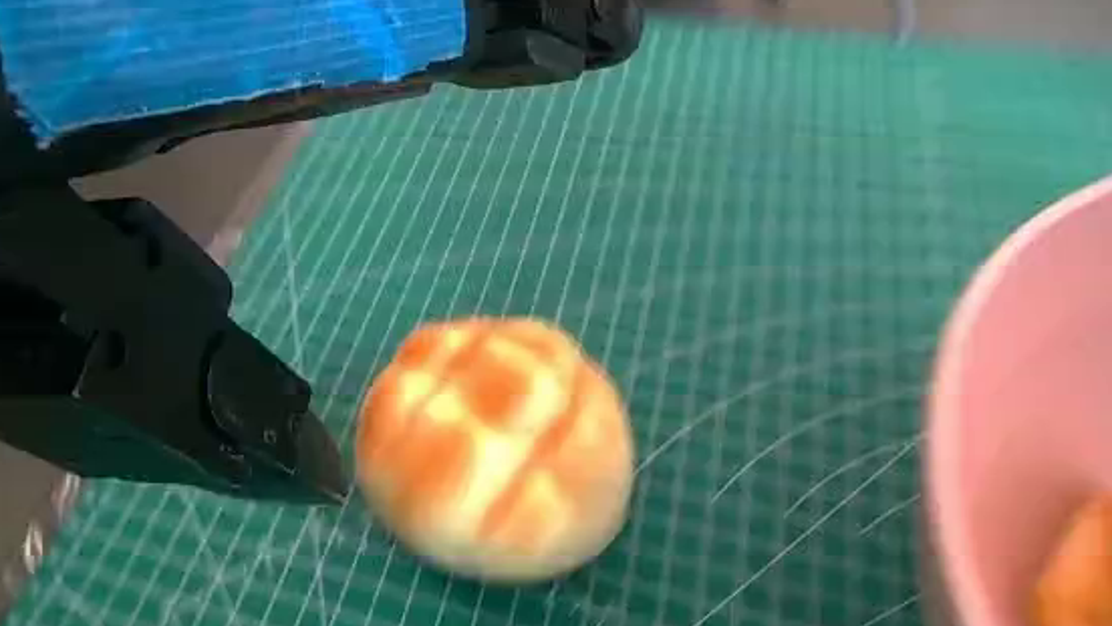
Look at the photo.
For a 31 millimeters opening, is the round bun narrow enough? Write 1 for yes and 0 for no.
0

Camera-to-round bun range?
199 millimeters

